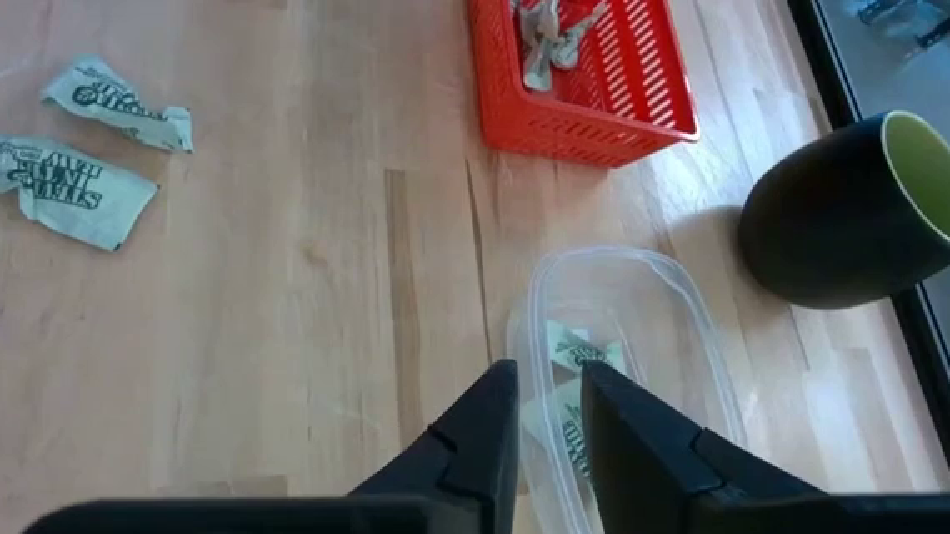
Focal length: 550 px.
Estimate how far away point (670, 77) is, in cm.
30.2
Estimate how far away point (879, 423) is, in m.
0.370
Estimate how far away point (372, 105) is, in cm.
26.6
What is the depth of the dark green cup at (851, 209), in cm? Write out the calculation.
Real size ≈ 9.5 cm
Edge pixels: (817, 140), (893, 293)
Size in the image = √((893 − 817)² + (293 − 140)²) = 171 px
Distance from the camera = focal length × real size ÷ size in the image = 550 × 9.5 ÷ 171 = 30.6 cm
